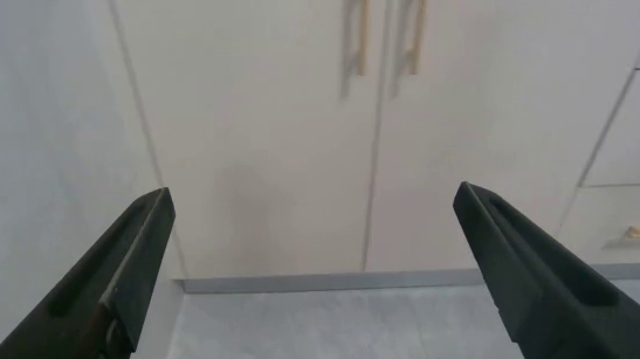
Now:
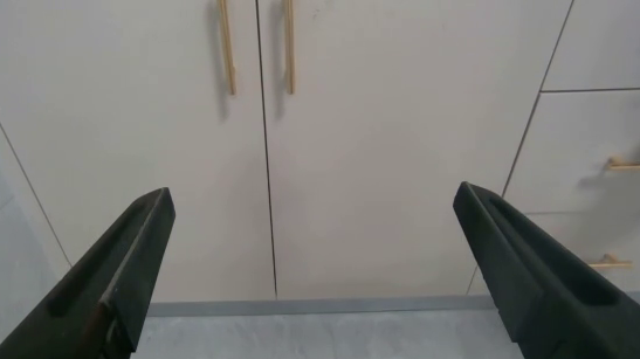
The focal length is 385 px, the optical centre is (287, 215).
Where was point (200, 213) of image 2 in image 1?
[307, 188]
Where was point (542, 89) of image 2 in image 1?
[637, 66]
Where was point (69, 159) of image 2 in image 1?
[195, 136]
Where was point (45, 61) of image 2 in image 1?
[191, 44]
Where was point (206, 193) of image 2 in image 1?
[316, 168]
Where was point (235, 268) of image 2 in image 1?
[330, 242]
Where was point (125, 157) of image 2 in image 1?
[248, 134]
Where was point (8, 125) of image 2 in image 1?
[145, 105]
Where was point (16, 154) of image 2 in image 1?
[147, 132]
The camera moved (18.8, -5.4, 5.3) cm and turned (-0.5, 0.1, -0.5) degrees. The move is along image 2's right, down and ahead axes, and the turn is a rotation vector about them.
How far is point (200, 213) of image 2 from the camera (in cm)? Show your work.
In image 1: (307, 188)
Lens distortion: small
Without the rotation = (307, 188) rotated by (0.5, -0.1, 0.5) degrees = (307, 185)
Parallax in x = 307 - 200 = 107 px
Pixels from centre = 307 - 287 = 20 px
Depth = (focal length × move right - pixels from centre × move ahead) / parallax = (385 × 18.8 - 20 × 5.3) / 107 = (7238 - 106) / 107 = 7132 / 107 = 66.7 cm
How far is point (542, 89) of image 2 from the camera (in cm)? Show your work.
In image 1: (637, 66)
Lens distortion: too large to triangulate
Depth by eye ≈ 54.4 cm
